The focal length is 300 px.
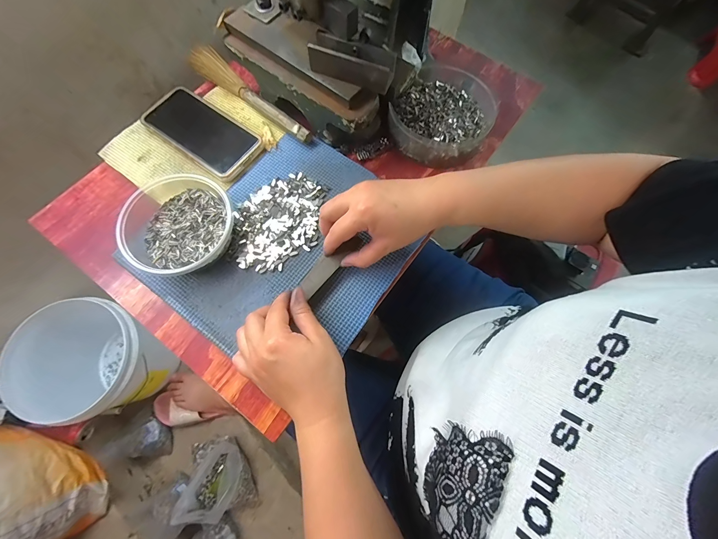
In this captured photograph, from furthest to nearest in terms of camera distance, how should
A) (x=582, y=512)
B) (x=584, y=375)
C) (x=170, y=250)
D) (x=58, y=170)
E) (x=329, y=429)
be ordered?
(x=58, y=170), (x=170, y=250), (x=329, y=429), (x=584, y=375), (x=582, y=512)

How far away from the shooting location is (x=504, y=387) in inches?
8.51

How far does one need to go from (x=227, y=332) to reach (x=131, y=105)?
1.558 feet

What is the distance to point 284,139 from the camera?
1.347 ft

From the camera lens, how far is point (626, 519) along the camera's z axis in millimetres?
146

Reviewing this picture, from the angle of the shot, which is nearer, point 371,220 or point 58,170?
point 371,220

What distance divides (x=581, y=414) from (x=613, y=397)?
20 millimetres

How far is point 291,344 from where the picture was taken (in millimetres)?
262

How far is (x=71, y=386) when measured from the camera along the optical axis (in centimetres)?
81.9

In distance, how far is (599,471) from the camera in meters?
0.162

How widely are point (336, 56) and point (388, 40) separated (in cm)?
11.3

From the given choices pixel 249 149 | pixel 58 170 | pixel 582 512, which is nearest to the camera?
pixel 582 512

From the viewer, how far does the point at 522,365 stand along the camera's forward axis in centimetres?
21.6

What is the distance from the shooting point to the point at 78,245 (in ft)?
1.194

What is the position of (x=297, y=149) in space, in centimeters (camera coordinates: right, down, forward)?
(-8.2, -15.9, 40.4)

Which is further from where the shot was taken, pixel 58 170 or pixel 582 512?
pixel 58 170

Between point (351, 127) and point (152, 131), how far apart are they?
0.272m

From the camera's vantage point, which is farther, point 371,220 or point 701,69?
point 701,69

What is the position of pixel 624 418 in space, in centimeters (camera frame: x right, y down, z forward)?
(14.9, 8.4, 17.1)

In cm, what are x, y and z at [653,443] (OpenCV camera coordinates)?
(15.4, 9.1, 15.9)

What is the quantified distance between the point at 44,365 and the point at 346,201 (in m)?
0.975

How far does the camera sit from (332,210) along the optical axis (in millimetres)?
302

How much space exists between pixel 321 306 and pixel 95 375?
944mm
